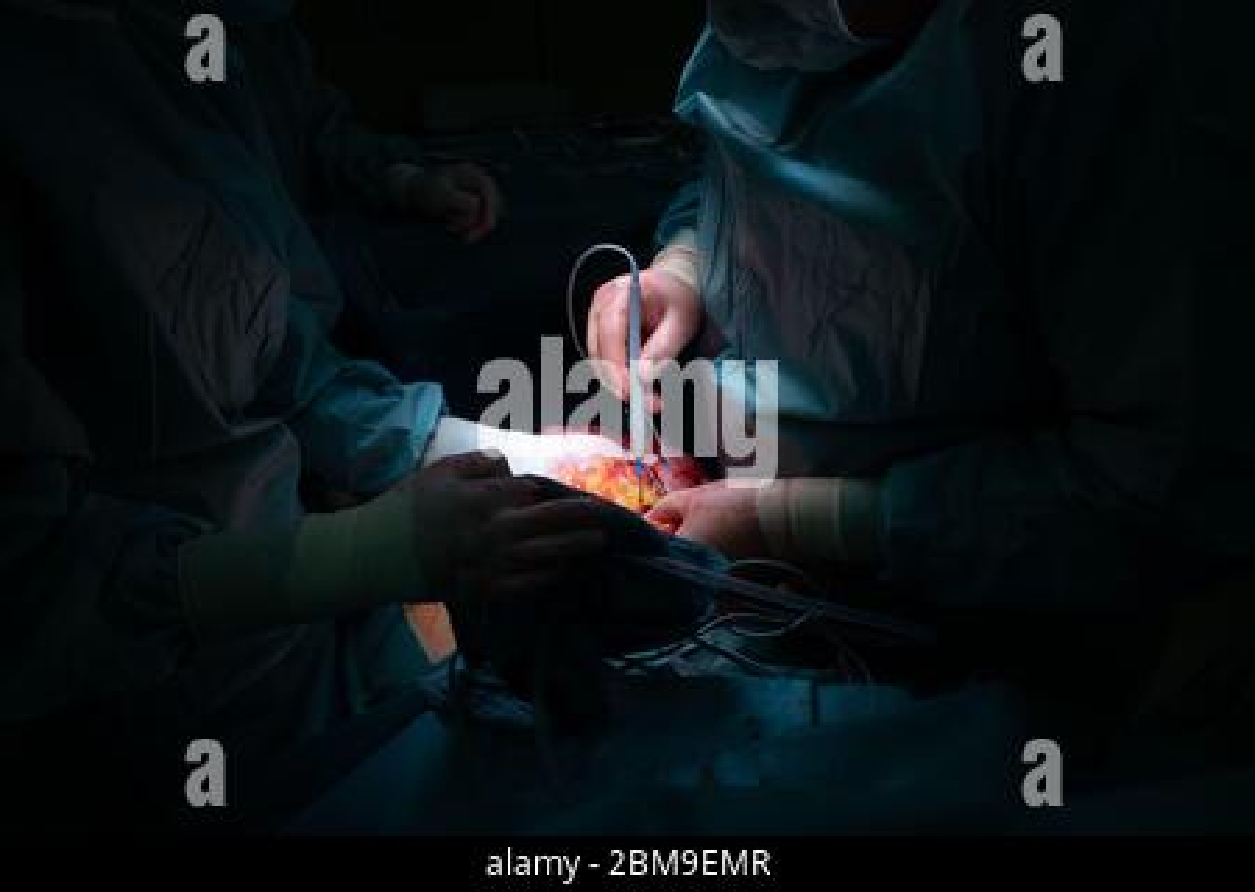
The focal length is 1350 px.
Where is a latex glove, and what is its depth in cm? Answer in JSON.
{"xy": [391, 553], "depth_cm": 89.0}
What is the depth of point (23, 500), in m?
0.829
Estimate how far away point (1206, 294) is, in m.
0.788
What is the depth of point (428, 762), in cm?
81.8
